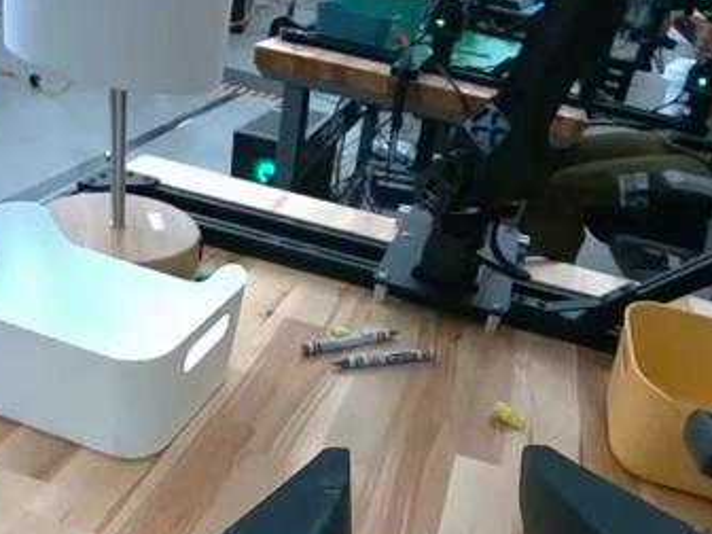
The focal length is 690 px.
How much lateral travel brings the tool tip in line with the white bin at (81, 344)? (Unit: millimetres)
The side offset from the fingertips to the white bin at (81, 344) works out to 174 mm to the left.

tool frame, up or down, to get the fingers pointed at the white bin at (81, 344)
To aim directly at the white bin at (81, 344), the end effector must shift, in its own frame, down.

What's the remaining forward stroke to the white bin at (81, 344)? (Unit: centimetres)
Along the tool axis, the white bin at (81, 344) sits beyond the tool tip by 25.8 cm.

